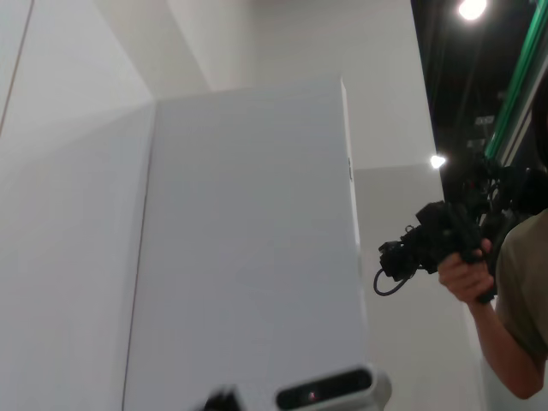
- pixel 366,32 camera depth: 248.8 cm
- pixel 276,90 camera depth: 105.6 cm
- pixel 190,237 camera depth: 93.3 cm
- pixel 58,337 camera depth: 67.9 cm
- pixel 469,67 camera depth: 447.0 cm
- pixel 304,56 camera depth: 249.3 cm
